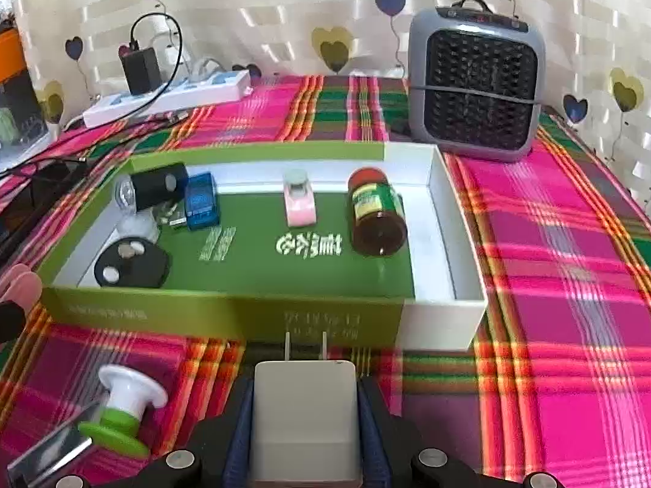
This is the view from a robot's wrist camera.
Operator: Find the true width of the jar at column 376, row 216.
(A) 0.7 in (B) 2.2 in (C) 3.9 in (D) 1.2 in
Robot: D
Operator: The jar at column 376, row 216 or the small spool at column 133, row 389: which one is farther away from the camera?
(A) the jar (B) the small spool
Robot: A
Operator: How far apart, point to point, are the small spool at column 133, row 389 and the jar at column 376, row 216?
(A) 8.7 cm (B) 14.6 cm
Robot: B
